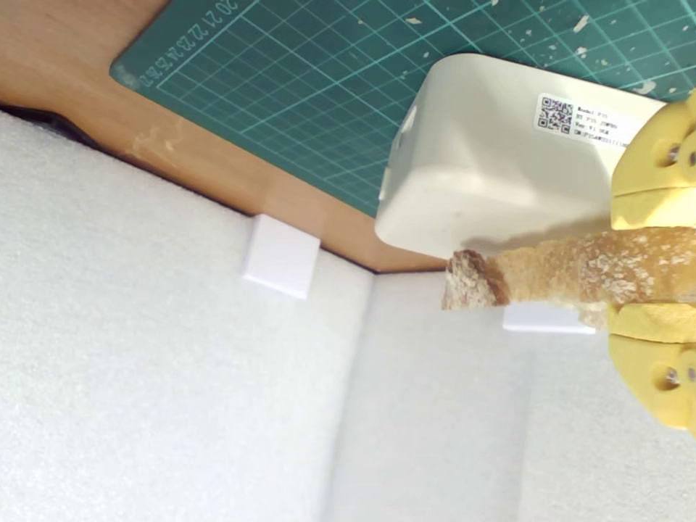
The z-distance from the camera to the surface at (137, 285) is 46.7 centimeters.
Measured from the camera, the surface at (208, 494) is 49.3 centimeters away.
Seen from the camera, the surface at (337, 133) lies at a depth of 34.4 centimeters.
The surface at (35, 252) and the surface at (371, 364) differ in depth, and the closer of them is the surface at (35, 252).
The estimated depth of the surface at (9, 331) from the camera is 40.4 centimeters.
The distance from the camera to the surface at (618, 450) is 38.3 centimeters.
